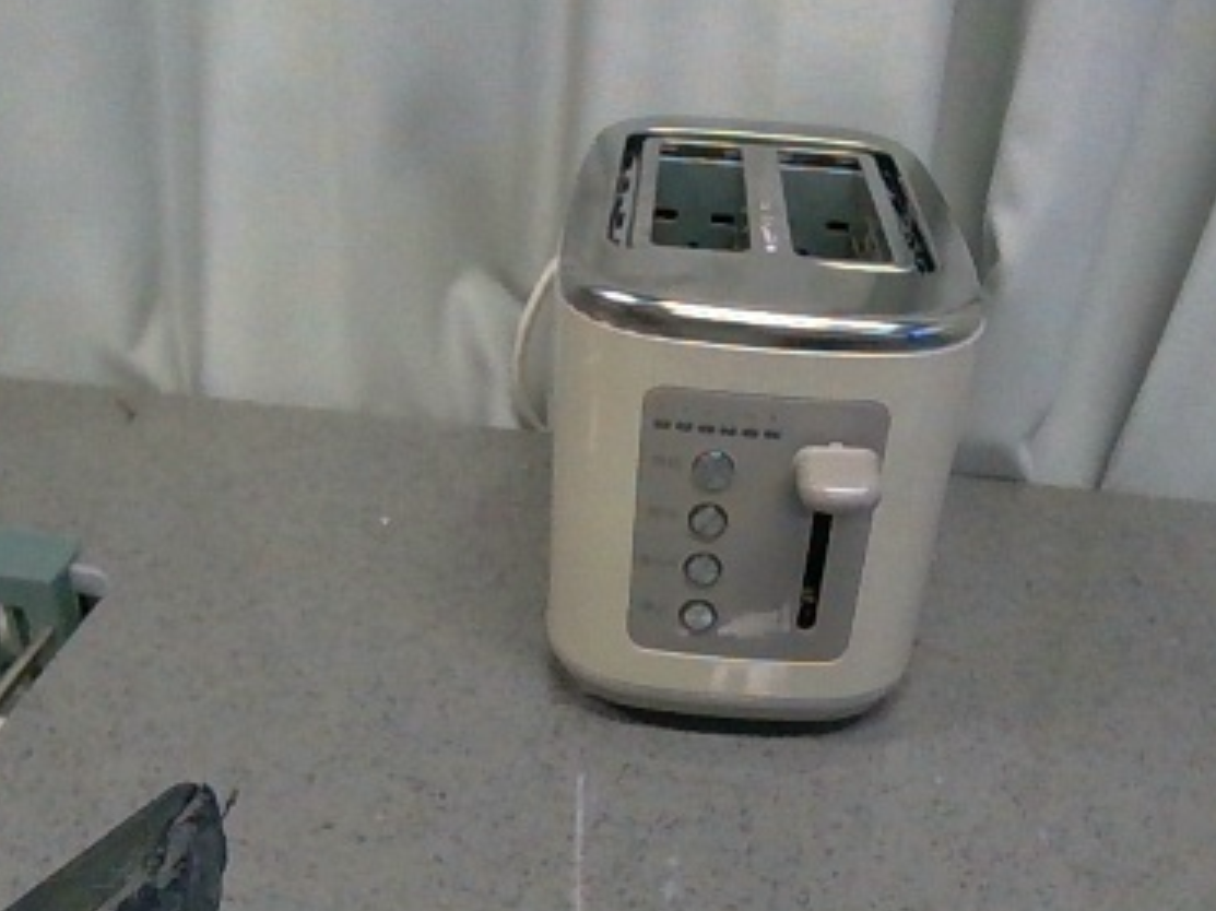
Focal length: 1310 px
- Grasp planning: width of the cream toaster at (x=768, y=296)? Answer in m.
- 0.145 meters or so.
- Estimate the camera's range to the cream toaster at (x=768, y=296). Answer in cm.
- It's roughly 43.7 centimeters from the lens.
